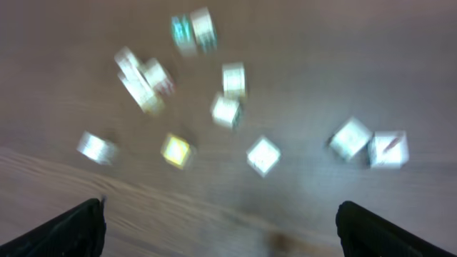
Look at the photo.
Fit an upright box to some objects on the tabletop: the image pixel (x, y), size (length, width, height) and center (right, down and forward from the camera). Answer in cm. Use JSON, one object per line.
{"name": "white cube", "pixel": [388, 150], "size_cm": [5.2, 4.3, 3.1], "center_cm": [18.4, 2.3, 26.5]}
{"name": "white cube", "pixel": [263, 154], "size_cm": [4.1, 4.1, 3.0], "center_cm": [4.3, 3.4, 29.7]}
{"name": "white cube", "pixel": [226, 112], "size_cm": [5.5, 3.9, 3.1], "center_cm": [-0.7, -2.6, 32.4]}
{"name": "yellow cube", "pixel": [176, 150], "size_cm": [5.5, 4.0, 3.1], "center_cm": [-7.7, 3.1, 32.7]}
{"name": "white cube", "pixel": [233, 80], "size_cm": [6.8, 3.2, 3.1], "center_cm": [0.9, -7.2, 33.2]}
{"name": "white cube", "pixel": [102, 152], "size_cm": [7.8, 3.5, 3.1], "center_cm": [-21.8, 2.8, 36.3]}
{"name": "white cube", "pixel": [202, 24], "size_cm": [8.0, 3.3, 3.1], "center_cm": [-4.3, -17.1, 36.9]}

